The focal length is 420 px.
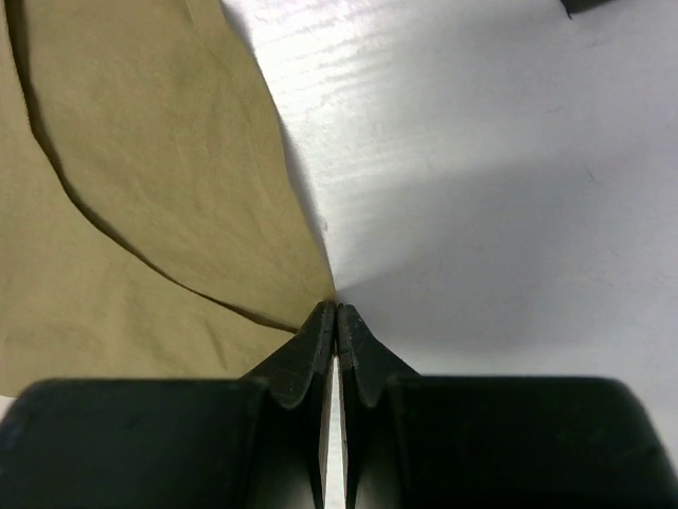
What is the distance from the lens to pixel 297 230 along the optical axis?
0.14 m

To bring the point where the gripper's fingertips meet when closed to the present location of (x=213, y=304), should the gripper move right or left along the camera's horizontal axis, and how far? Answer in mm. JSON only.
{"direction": "left", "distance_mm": 44}

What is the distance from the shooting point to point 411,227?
0.13m

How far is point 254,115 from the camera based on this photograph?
0.13m

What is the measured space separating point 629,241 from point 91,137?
0.18 m

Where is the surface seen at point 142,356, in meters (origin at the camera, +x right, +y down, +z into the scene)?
(-0.082, 0.044, 0.176)

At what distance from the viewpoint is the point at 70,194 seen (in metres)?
0.15

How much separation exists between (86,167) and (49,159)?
0.52 inches

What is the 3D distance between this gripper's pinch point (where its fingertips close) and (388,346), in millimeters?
27

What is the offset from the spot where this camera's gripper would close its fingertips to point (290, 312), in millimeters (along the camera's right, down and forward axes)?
(-14, 3, 6)

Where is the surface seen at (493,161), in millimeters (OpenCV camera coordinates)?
(46, -27, 122)

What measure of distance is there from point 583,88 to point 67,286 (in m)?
0.19

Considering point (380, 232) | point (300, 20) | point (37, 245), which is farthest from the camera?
point (37, 245)

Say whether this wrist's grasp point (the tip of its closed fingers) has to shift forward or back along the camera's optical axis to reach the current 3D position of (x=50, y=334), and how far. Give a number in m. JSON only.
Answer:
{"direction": "forward", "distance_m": 0.027}

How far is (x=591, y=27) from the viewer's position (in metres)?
0.10

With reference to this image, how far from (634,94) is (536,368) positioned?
0.297ft

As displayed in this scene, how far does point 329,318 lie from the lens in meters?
0.13

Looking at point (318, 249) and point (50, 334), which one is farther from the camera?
point (50, 334)

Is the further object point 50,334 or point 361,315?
point 50,334

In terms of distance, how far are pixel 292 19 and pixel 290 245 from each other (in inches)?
2.72

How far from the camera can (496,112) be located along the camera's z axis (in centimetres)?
11.7

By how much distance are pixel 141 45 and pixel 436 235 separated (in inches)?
4.28

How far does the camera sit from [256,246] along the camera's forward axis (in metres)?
0.15

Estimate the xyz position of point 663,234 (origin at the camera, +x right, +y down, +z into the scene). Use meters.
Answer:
(0.096, -0.005, 0.121)

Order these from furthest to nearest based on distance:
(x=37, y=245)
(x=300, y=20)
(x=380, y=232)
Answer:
(x=37, y=245), (x=380, y=232), (x=300, y=20)

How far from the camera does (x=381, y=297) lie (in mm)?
145
